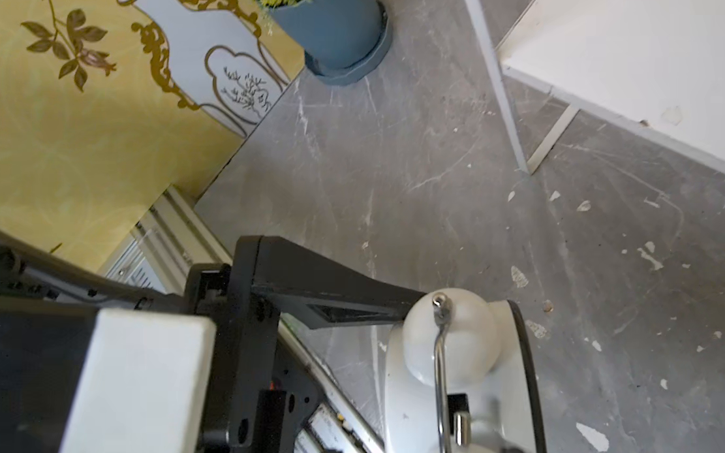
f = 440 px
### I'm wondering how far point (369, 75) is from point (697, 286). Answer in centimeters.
43.7 centimeters

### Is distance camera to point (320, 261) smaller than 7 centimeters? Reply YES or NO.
NO

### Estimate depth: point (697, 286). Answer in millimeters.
335 millimeters

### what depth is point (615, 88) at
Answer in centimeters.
25.9 centimeters

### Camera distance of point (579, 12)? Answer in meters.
0.291 meters

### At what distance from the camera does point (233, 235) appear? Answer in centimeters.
60.1 centimeters

